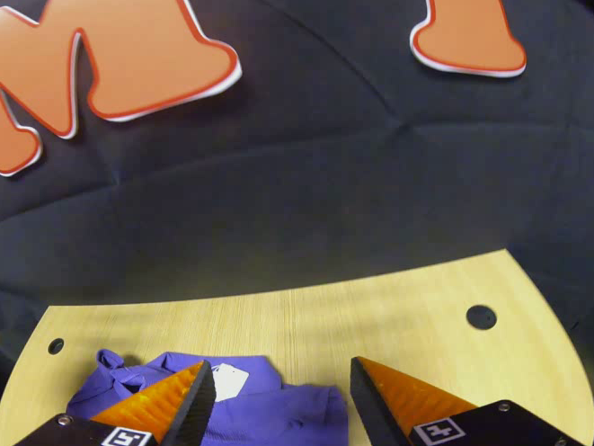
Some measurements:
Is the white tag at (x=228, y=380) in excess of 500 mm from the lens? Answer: no
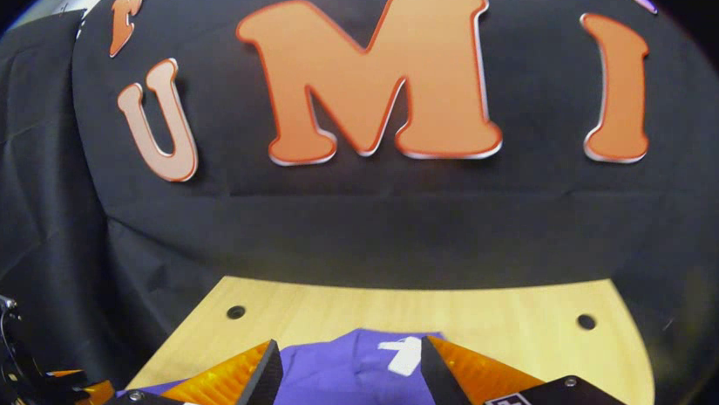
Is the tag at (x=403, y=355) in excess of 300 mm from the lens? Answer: yes
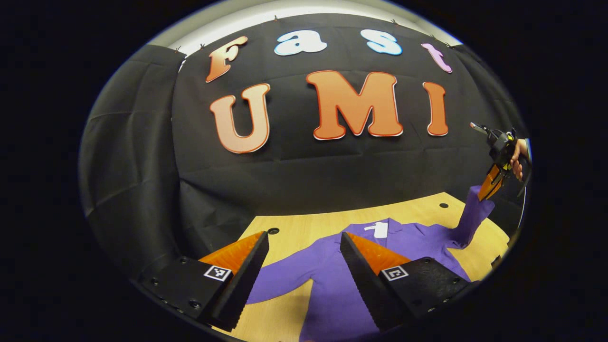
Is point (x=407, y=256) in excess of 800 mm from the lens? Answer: no
